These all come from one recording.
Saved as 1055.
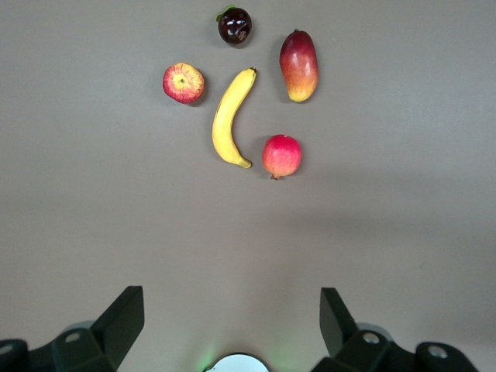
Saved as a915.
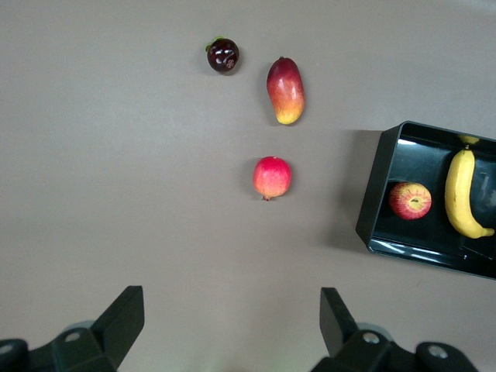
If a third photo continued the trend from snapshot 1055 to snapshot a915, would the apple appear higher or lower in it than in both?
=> lower
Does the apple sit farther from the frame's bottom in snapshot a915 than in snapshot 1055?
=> no
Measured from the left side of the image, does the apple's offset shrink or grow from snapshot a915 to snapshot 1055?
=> shrink
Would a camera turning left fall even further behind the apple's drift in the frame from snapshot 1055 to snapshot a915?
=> yes
